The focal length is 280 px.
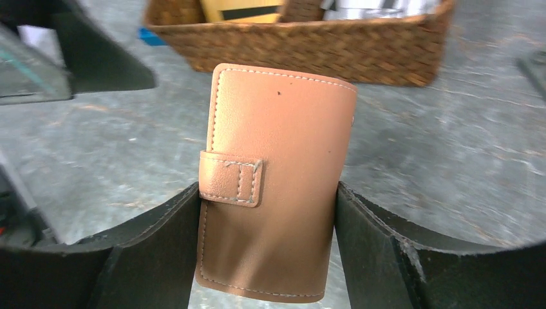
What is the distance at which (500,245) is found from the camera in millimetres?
179

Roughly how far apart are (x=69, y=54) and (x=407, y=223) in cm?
26.3

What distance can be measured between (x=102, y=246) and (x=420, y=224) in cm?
20.2

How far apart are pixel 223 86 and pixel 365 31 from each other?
0.364 ft

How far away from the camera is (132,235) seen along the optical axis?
0.078 meters

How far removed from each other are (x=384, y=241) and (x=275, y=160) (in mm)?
56

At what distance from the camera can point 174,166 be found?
1.001 feet

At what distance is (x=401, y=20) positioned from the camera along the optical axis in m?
0.162

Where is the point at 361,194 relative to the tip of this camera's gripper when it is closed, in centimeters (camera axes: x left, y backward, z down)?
(-7.3, -7.2, 1.4)

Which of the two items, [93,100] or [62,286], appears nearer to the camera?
[62,286]

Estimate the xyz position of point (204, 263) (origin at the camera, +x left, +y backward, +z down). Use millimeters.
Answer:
(31, -126, 49)

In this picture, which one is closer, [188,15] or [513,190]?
[513,190]

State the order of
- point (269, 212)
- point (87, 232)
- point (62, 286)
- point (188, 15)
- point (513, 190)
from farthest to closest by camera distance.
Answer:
point (87, 232) > point (188, 15) > point (513, 190) > point (269, 212) > point (62, 286)

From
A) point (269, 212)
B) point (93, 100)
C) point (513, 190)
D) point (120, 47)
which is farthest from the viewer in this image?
point (93, 100)

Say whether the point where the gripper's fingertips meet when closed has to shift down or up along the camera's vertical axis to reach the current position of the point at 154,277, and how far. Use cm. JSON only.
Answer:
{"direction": "down", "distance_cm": 1.9}

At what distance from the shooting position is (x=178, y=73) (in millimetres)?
341

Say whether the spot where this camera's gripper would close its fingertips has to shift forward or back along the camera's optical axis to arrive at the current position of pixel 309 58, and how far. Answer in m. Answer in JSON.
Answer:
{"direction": "forward", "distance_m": 0.076}

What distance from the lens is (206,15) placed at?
32.6cm

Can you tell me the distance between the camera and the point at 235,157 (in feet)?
0.397

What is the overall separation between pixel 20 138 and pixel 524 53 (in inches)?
25.53

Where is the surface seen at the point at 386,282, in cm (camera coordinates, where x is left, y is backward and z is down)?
(-3.2, -7.8, 3.6)

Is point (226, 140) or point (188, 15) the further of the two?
point (188, 15)

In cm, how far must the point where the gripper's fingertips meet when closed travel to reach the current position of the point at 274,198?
2.9

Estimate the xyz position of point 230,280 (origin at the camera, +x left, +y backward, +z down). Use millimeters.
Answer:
(18, -124, 56)

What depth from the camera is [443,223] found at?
194 millimetres

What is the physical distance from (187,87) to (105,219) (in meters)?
0.182

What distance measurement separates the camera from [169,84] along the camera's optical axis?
0.342 meters
